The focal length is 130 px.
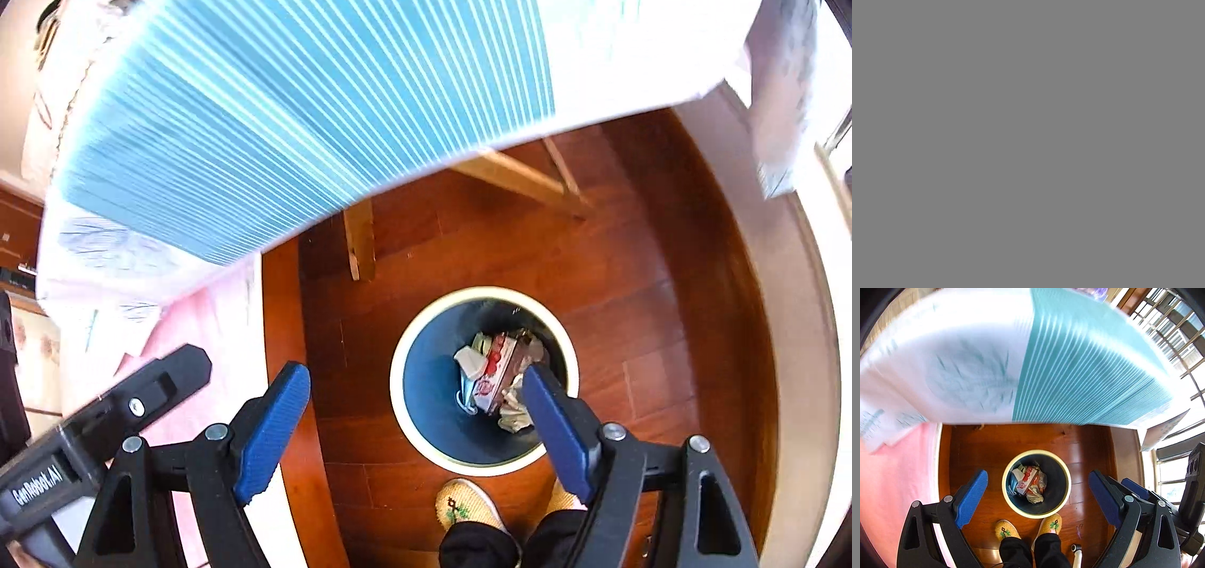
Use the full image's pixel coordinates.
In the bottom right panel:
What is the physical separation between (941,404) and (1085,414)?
0.171 meters

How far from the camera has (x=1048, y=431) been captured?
29.60 inches

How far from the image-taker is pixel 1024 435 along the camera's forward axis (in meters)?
0.712

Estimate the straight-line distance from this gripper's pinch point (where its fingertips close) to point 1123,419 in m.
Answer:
0.174

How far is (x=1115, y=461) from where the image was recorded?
2.467 ft

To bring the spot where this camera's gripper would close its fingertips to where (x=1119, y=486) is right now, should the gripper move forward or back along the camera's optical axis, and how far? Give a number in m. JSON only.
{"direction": "back", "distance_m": 0.050}

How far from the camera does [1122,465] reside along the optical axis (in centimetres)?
68.7

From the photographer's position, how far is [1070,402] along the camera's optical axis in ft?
0.441

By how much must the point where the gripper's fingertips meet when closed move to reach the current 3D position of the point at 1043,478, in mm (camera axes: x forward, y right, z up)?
(469, 26, -165)

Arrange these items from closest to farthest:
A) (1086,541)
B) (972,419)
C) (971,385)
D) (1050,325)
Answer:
(1050,325) < (971,385) < (972,419) < (1086,541)

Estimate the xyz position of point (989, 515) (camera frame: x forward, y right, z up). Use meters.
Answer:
(0.557, -0.245, -0.407)

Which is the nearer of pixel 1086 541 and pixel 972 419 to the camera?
pixel 972 419

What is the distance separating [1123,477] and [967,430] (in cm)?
95.0

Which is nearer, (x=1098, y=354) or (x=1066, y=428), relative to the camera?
(x=1098, y=354)

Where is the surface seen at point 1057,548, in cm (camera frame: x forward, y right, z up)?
(41.9, 8.8, -49.7)

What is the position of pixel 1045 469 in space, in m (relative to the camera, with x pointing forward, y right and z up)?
(0.604, 0.035, -0.157)

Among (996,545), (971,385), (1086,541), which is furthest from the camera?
(1086,541)

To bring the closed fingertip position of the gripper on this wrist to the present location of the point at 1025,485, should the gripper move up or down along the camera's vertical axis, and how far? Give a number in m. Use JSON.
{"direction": "down", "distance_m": 0.188}

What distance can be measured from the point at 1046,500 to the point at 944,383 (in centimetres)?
59.3

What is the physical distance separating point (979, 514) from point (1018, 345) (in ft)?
2.375

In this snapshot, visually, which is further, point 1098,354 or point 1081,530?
point 1081,530

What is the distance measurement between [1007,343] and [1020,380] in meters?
0.036

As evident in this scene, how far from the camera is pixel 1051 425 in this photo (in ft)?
2.511

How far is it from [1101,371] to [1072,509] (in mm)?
756

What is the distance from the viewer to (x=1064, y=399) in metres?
0.129

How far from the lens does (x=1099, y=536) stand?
63.3 centimetres

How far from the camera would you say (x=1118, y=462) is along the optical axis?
719 millimetres
